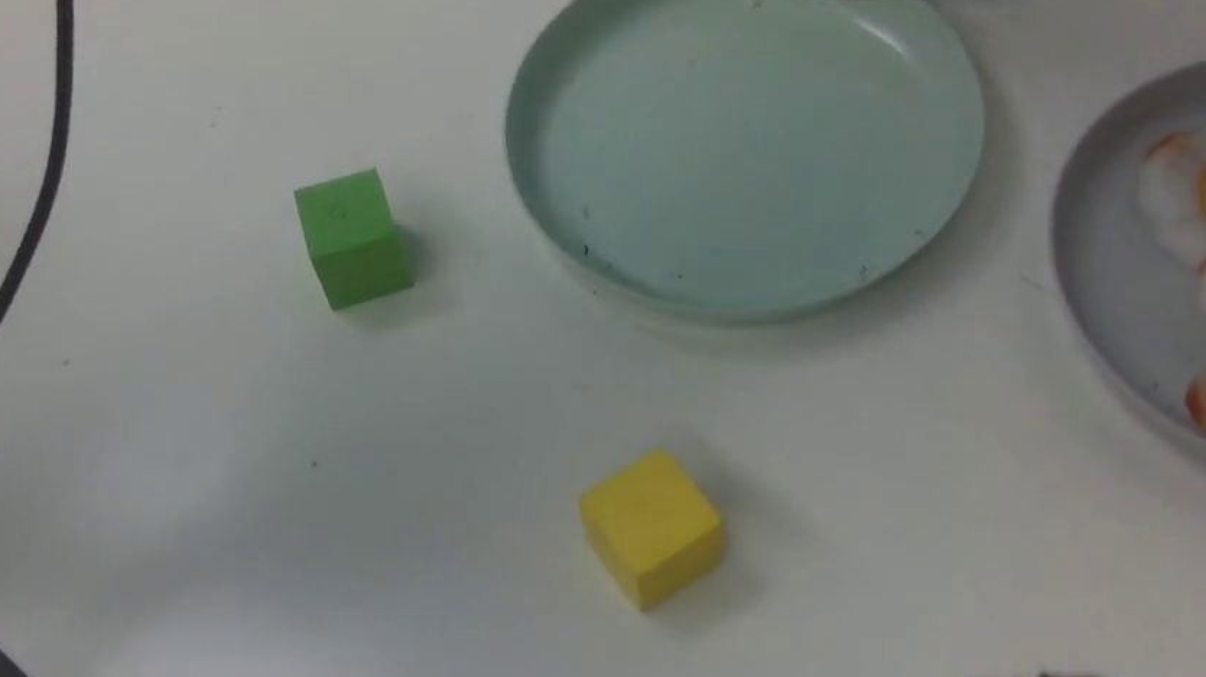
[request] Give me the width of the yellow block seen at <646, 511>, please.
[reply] 1.6 inches
